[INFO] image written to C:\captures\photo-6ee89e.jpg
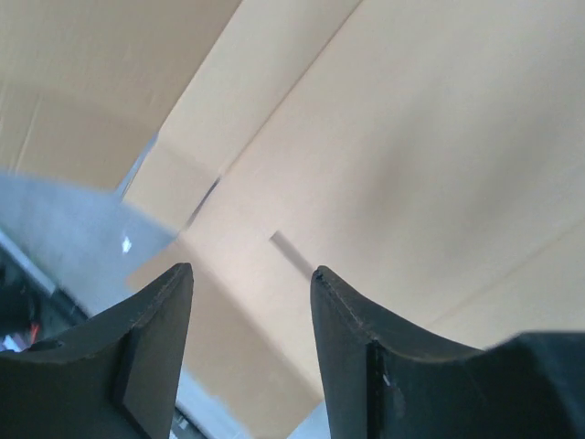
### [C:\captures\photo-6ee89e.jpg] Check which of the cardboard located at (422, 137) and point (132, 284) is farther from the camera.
point (132, 284)

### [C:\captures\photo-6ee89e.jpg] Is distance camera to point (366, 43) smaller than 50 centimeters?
Yes.

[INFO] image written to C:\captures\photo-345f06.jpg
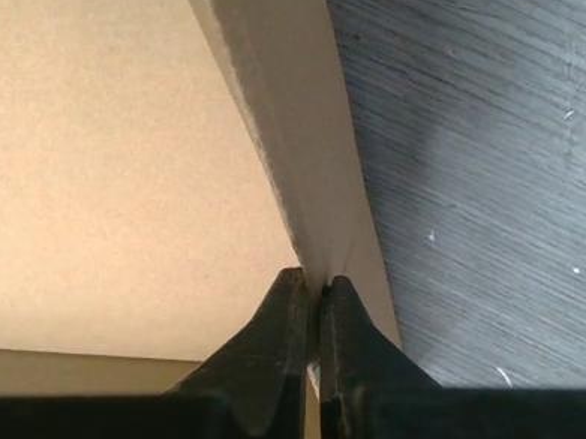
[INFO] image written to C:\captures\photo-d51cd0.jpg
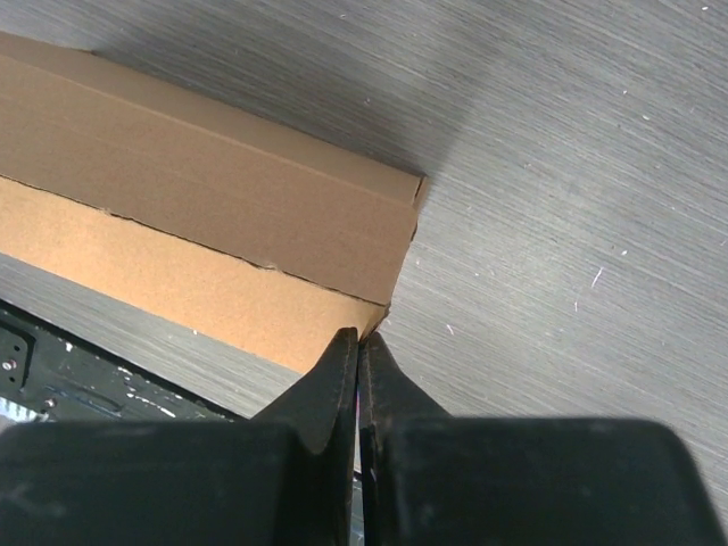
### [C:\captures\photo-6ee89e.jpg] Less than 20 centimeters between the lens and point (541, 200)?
No.

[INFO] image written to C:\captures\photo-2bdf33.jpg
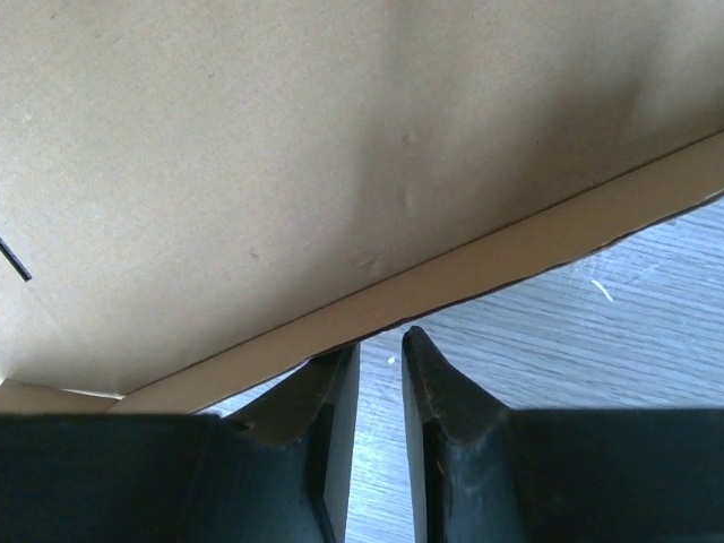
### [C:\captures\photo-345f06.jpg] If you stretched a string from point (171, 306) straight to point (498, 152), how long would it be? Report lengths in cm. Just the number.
13.3

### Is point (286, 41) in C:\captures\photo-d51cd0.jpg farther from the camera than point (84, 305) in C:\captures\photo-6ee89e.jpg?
No.

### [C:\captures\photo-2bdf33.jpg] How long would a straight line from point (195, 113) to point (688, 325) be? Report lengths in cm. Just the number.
17.4

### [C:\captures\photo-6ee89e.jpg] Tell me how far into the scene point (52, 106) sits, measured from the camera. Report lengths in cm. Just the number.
24.1

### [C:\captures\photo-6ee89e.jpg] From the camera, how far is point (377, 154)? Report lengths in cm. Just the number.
27.8

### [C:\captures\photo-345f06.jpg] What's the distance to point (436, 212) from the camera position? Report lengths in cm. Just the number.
19.8

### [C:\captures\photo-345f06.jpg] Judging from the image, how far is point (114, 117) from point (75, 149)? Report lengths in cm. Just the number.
2.2

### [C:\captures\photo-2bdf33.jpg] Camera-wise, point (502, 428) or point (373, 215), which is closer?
point (502, 428)

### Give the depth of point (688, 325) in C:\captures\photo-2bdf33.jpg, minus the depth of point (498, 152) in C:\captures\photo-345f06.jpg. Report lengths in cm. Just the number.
-2.9

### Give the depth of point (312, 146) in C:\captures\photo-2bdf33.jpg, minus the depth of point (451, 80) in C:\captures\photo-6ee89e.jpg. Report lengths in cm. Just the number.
-10.1

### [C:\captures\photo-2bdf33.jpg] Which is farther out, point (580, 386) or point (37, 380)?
point (37, 380)

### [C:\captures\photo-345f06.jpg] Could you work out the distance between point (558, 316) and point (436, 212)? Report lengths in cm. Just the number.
5.4

